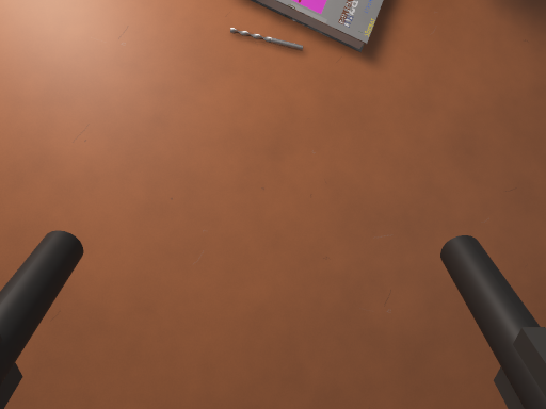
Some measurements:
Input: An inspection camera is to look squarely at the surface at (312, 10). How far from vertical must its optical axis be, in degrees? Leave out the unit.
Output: 1
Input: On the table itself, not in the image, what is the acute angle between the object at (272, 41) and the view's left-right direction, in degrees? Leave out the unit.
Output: 9
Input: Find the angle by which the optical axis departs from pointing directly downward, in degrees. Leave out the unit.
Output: 15
